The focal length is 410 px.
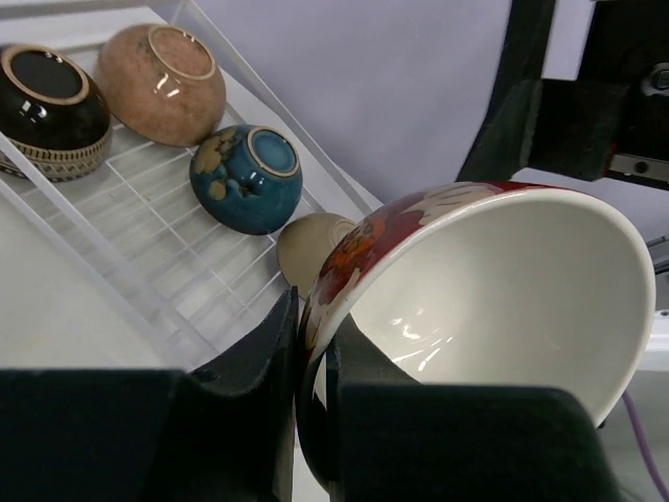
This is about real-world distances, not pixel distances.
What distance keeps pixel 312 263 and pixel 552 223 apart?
31.1cm

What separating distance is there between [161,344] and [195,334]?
98mm

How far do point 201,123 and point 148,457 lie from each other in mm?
420

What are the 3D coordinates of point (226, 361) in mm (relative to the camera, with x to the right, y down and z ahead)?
(-22, 22, 85)

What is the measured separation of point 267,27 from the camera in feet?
1.866

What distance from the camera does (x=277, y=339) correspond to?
0.099 m

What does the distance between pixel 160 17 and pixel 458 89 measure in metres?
0.424

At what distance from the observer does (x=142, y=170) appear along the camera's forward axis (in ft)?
1.429

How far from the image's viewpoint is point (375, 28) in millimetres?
537

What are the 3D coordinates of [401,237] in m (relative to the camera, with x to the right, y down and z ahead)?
(0.016, -0.004, 0.095)

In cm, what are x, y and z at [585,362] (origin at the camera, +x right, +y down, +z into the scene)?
(9.2, 3.9, 14.7)

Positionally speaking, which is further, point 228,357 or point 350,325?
point 350,325

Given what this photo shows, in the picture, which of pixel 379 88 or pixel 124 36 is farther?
pixel 379 88

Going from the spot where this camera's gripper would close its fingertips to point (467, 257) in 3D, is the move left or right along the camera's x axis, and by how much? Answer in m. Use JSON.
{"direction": "right", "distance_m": 0.058}

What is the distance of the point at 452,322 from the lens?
17.4 cm

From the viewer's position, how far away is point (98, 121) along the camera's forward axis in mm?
329

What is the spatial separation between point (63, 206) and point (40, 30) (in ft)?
0.912

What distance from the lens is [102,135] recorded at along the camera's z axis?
0.337 metres

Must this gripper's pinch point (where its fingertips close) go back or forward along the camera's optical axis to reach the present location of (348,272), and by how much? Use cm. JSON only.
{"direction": "back", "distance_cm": 4.6}

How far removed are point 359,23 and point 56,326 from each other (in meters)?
0.491

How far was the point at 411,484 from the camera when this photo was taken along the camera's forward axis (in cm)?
2.9

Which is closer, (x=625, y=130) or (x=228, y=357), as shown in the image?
(x=228, y=357)

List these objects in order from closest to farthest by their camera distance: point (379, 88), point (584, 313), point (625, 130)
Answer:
1. point (584, 313)
2. point (625, 130)
3. point (379, 88)

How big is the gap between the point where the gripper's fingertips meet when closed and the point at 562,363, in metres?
0.096

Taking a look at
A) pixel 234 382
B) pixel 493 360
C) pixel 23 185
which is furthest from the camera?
pixel 23 185

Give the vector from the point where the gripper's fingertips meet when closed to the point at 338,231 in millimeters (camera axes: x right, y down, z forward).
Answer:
(11, -41, 285)

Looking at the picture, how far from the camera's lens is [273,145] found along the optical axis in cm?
41.4
